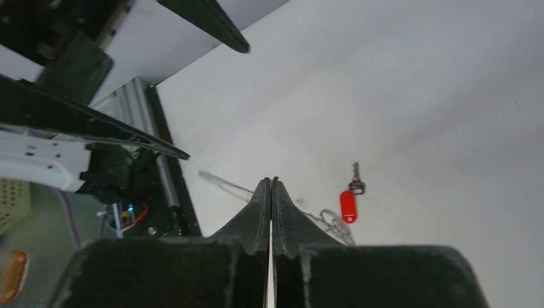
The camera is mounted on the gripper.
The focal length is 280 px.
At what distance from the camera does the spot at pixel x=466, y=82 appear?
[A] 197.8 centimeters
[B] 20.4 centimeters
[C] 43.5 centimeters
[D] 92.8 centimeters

[C] 43.5 centimeters

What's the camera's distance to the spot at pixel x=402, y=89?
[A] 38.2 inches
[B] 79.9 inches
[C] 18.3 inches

[C] 18.3 inches

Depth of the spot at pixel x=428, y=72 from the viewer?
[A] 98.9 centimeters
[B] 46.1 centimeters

[B] 46.1 centimeters

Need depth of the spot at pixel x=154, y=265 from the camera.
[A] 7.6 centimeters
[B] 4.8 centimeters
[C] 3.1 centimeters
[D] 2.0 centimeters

[C] 3.1 centimeters

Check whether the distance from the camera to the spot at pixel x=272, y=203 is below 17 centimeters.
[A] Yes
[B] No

[A] Yes

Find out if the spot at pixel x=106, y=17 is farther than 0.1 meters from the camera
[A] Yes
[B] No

[A] Yes

